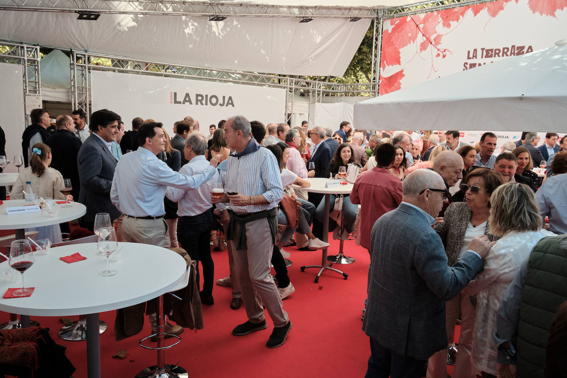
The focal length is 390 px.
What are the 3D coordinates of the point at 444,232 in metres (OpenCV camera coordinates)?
(1.07, 0.29, 2.56)

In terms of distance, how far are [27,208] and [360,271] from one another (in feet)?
11.8

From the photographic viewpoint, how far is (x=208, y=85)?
11.0 m

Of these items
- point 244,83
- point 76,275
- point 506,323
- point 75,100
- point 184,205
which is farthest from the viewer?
point 244,83

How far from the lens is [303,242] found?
4.97m

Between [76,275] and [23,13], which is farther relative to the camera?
[23,13]

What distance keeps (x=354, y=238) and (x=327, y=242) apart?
54.4 inches

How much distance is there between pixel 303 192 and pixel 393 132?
23.8 feet

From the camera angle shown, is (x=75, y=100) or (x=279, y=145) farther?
(x=75, y=100)

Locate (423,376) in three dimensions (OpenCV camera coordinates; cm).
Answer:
(97, 131, 268)

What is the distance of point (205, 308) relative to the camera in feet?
12.3

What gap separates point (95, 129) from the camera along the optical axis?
357 centimetres

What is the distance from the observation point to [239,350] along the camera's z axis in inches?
119

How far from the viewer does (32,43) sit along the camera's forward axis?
28.1ft

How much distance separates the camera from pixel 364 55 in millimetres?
16406

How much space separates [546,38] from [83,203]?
33.5 ft

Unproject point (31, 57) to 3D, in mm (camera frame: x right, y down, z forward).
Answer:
(-5469, -2857, 8367)

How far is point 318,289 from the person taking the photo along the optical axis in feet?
13.9

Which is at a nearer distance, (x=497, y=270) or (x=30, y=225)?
(x=497, y=270)

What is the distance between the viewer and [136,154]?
9.59ft

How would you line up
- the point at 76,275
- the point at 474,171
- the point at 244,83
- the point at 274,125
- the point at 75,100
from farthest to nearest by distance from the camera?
the point at 244,83 > the point at 75,100 > the point at 274,125 > the point at 474,171 > the point at 76,275

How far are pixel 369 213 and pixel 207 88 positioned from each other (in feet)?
28.1

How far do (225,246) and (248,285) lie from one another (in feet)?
7.89
